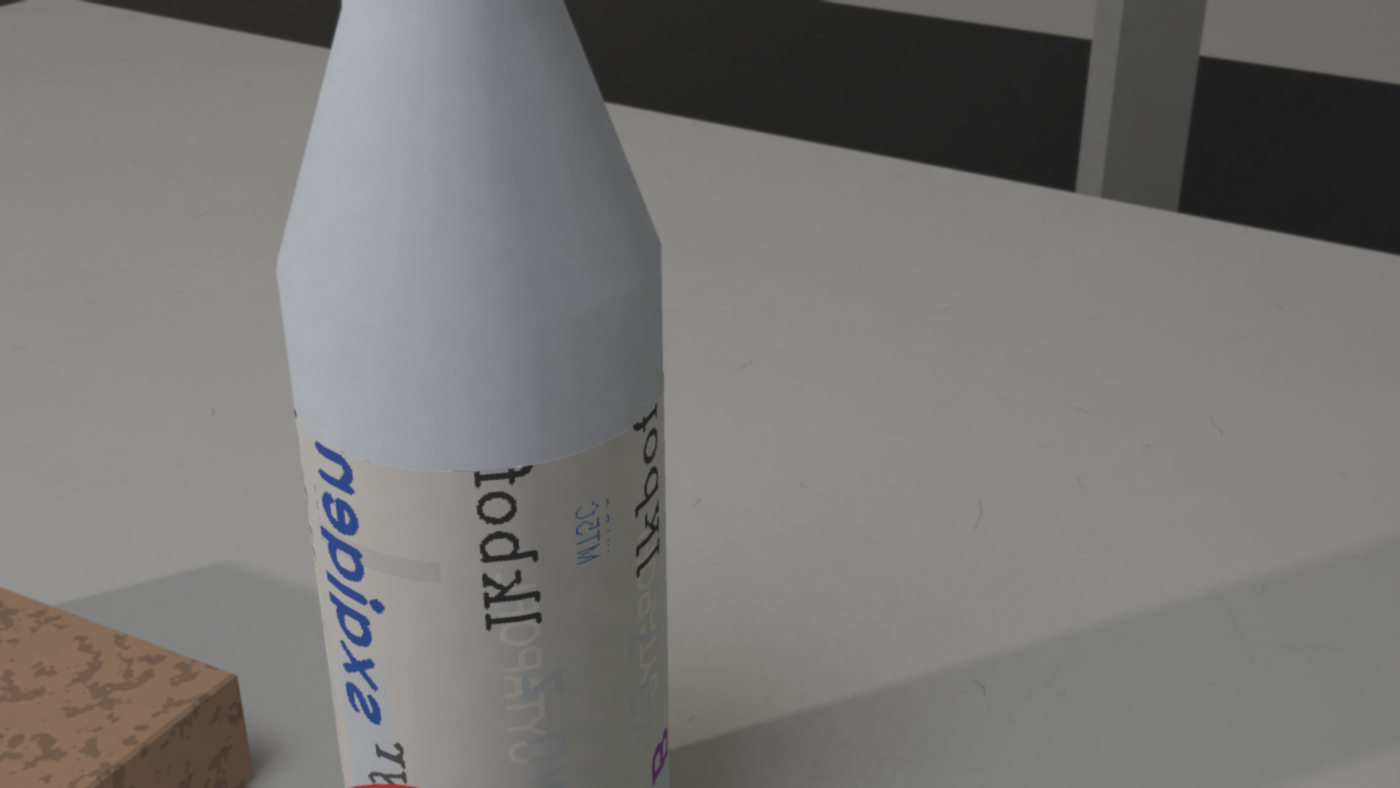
am i right that the surface at (1304, 725) is further from camera than the surface at (414, 315)
Yes.
i need the depth for the surface at (768, 510)
I need it in millimeters.
448
Checking: how far is the surface at (952, 753) from my camera right now? I need it in millimeters.
356
400 mm: is the surface at (349, 447) farther than that from the camera?
No.
Please compute the straight-line distance between the surface at (349, 447) and the surface at (414, 315). I need it in millimeters.
27
how far away is the surface at (537, 304) from the camera in this shot
I need it in millimeters.
229
Is the gap between the camera and the surface at (75, 653) smaller than 500 mm?
Yes.
